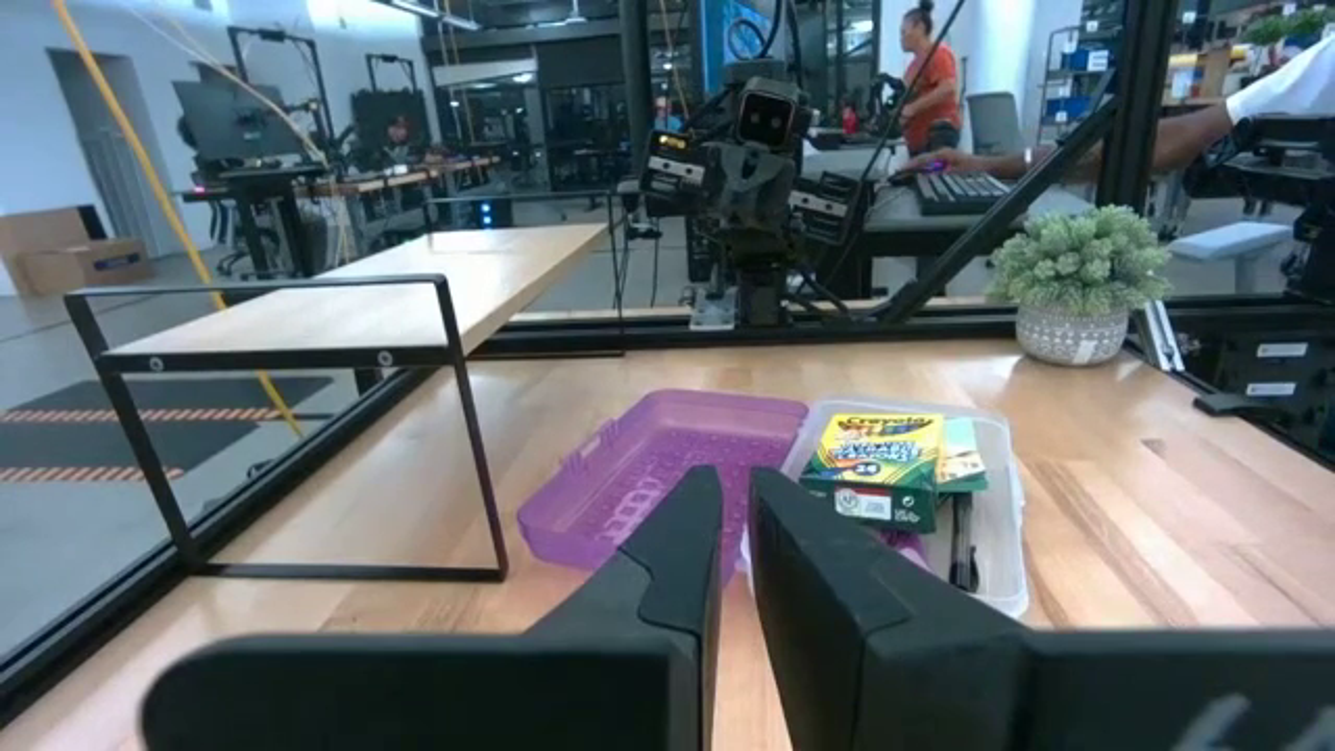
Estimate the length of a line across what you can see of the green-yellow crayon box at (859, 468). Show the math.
Physical size ~ 7.0 cm
Edge pixels: (807, 464), (936, 475)
Size in the image = sqrt((936 - 807)**2 + (475 - 464)**2) = 129 px
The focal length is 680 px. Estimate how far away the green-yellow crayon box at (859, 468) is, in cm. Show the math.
Depth = focal length * physical size / size in the image = 680 * 7.0 / 129 = 36.9 cm
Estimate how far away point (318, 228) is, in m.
3.542
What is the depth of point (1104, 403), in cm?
54.9
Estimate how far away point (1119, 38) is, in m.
0.617
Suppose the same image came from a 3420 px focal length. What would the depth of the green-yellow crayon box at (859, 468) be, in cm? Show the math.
Depth = focal length * physical size / size in the image = 3420 * 7.0 / 129 = 185.6 cm
